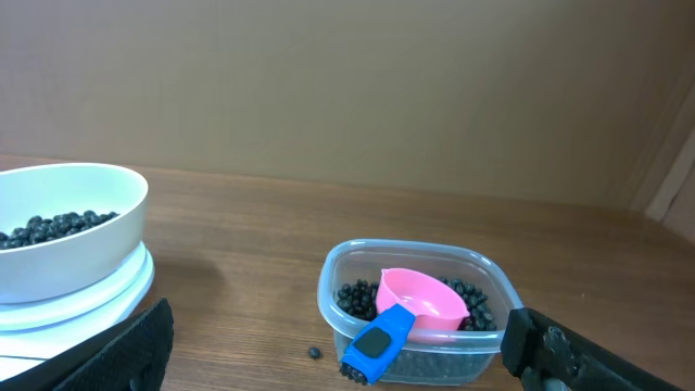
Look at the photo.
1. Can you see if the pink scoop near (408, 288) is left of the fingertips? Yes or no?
No
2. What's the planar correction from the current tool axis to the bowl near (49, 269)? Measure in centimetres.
Aligning the claw with the bowl near (49, 269) in the gripper's frame takes 21.9 centimetres to the left and 8.7 centimetres down.
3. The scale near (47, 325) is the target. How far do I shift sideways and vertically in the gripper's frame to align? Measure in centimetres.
The in-plane displacement from the gripper axis to the scale near (47, 325) amounts to 23.5 centimetres to the left and 13.7 centimetres down.
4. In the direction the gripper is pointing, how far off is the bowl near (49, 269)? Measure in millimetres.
138 millimetres.
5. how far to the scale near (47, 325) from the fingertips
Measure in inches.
The scale near (47, 325) is 12.0 inches away.
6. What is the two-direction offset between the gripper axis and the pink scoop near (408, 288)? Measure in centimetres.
The gripper should go 5.9 centimetres to the right and 14.4 centimetres down.
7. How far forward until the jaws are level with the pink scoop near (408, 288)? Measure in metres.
About 0.190 metres, forward only.
